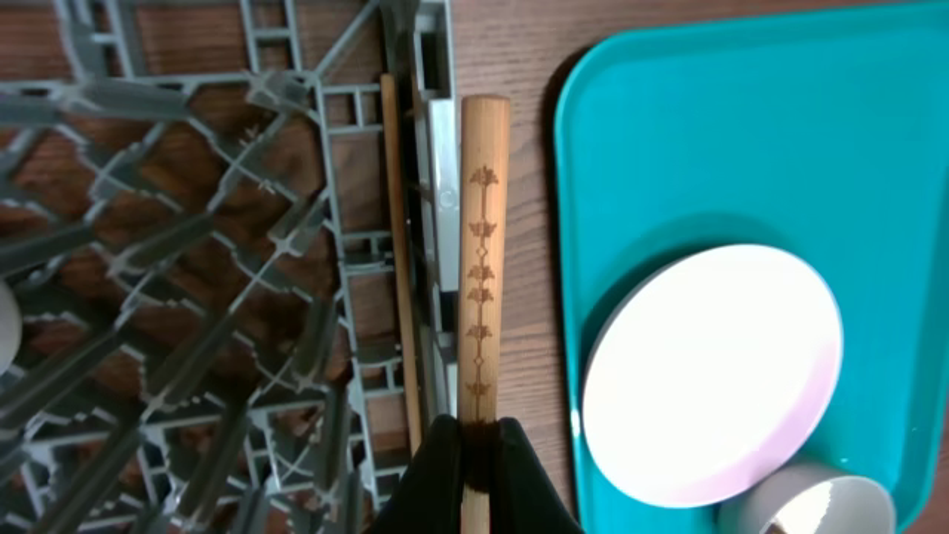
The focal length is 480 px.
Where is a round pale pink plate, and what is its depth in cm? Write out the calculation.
Location: (713, 371)
Edges: (594, 458), (829, 290)
Size in pixels = sqrt((829 - 594)^2 + (458 - 290)^2) = 289 px
Actual size ≈ 18.6 cm
Depth = focal length * actual size / size in pixels = 480 * 18.6 / 289 = 30.9 cm
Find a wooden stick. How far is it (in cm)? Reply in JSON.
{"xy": [390, 104], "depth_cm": 22.5}
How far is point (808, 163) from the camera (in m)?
0.308
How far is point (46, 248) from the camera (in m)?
0.191
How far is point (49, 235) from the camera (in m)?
0.196
